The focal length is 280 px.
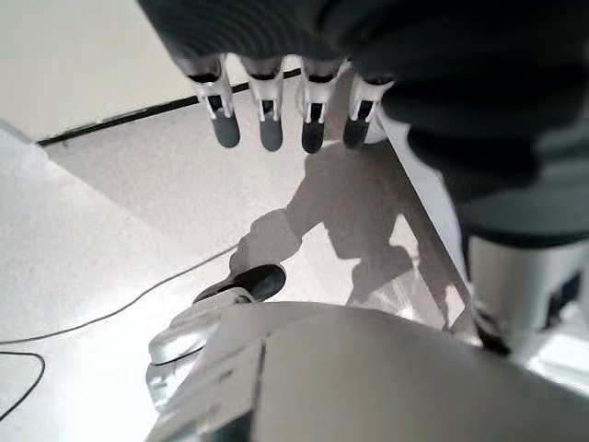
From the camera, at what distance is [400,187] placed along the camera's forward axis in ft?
2.486

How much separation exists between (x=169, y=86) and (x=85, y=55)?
16.0 centimetres

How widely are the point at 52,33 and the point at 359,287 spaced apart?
0.712 meters

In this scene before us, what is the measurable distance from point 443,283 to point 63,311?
33.03 inches

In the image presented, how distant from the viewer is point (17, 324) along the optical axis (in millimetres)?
531

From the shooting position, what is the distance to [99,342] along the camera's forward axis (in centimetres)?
55.2

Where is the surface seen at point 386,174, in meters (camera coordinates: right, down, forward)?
(0.257, -0.186, 0.758)

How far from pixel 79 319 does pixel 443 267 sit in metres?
0.823

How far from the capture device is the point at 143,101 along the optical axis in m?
0.620

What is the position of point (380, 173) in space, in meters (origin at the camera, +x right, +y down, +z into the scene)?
(0.241, -0.188, 0.756)

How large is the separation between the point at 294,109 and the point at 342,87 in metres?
0.155

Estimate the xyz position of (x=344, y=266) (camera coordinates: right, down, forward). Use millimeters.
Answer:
(132, 55, 681)

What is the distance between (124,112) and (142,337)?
0.485m

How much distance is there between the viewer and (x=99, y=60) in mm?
492

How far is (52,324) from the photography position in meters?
0.542

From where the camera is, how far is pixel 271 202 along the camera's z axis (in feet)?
2.245

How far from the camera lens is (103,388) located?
53.7 cm

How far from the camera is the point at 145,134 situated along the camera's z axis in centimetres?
66.1
